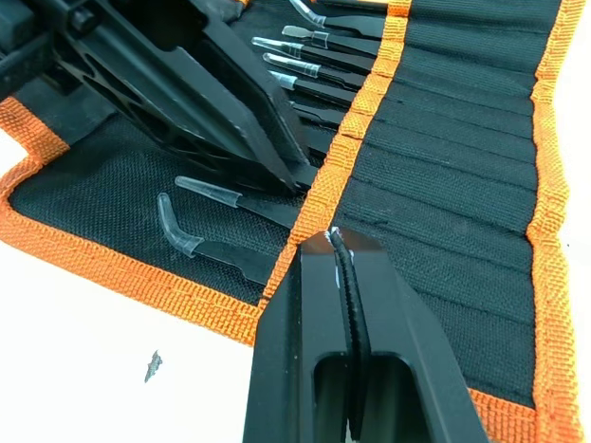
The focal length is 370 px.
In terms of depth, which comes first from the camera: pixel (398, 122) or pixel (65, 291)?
When pixel (398, 122) and pixel (65, 291) are compared by distance to the camera, the closer is pixel (65, 291).
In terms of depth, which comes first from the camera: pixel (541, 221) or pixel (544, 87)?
When pixel (541, 221) and pixel (544, 87) are compared by distance to the camera, the closer is pixel (541, 221).
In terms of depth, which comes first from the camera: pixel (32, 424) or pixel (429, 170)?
When pixel (32, 424) and pixel (429, 170) are compared by distance to the camera, the closer is pixel (32, 424).
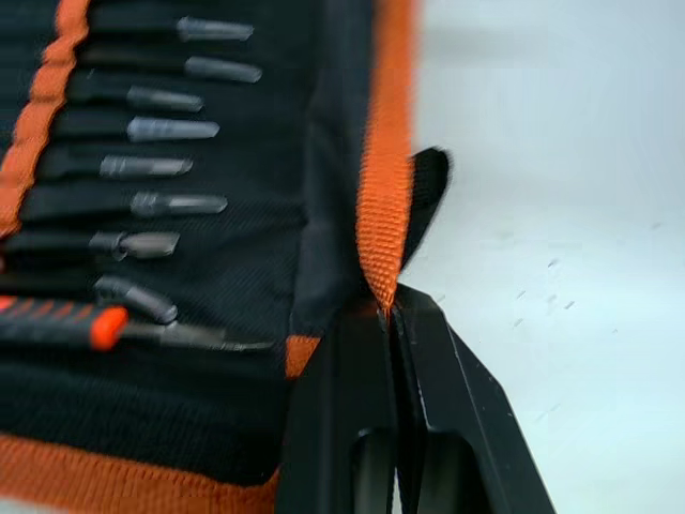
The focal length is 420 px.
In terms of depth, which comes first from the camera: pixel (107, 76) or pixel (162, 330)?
When pixel (107, 76) and pixel (162, 330) are compared by distance to the camera, the closer is pixel (162, 330).
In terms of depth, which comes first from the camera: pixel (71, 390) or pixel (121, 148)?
When pixel (71, 390) and pixel (121, 148) are compared by distance to the camera, the closer is pixel (71, 390).
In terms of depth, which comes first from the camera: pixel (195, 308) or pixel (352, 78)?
When pixel (195, 308) and pixel (352, 78) are compared by distance to the camera, the closer is pixel (195, 308).
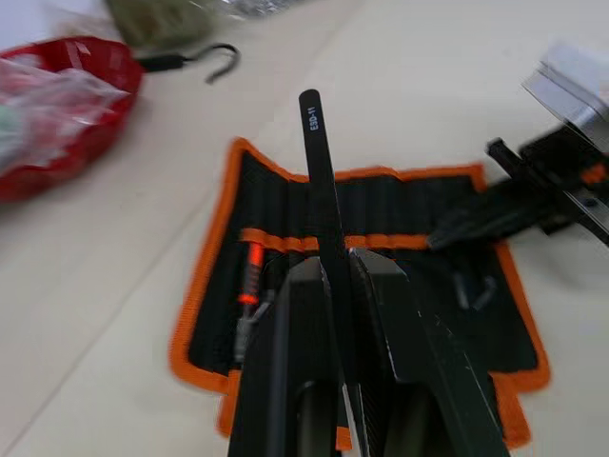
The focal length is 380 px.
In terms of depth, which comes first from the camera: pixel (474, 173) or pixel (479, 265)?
When pixel (474, 173) and pixel (479, 265) are compared by distance to the camera, the closer is pixel (479, 265).
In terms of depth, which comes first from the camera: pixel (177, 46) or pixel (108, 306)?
When pixel (177, 46) and pixel (108, 306) are compared by distance to the camera, the closer is pixel (108, 306).
